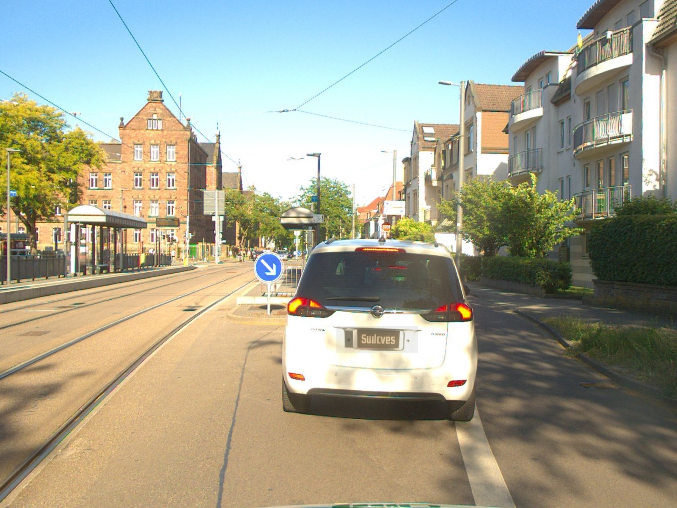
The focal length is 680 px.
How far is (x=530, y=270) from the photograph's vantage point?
24.5m

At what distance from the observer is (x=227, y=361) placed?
9.54 m

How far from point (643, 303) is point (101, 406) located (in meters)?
13.7

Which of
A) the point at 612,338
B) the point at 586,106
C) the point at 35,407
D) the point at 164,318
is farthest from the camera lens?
the point at 586,106

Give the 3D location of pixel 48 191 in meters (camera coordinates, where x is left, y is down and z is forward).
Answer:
(22.09, -4.53, 52.34)

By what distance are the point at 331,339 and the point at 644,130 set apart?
22.5 metres

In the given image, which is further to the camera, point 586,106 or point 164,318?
point 586,106

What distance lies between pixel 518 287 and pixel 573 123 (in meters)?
9.45

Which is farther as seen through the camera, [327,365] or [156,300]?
[156,300]

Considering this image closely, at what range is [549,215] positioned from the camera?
2786 centimetres

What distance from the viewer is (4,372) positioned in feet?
28.7

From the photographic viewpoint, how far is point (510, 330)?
1407 cm

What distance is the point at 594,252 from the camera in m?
19.0

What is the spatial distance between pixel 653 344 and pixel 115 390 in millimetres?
6741

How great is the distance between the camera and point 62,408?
675 cm

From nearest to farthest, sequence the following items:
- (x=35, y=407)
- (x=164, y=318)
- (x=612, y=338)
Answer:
(x=35, y=407)
(x=612, y=338)
(x=164, y=318)

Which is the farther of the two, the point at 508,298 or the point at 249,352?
the point at 508,298

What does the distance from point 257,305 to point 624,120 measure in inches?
652

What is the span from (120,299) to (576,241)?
792 inches

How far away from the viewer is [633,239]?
54.8ft

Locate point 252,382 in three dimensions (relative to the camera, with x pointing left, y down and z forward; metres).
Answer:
(1.00, 1.43, 8.01)

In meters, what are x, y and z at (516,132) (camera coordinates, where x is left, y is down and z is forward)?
(-10.39, -6.75, 39.59)

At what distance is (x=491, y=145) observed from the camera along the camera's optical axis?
4971cm
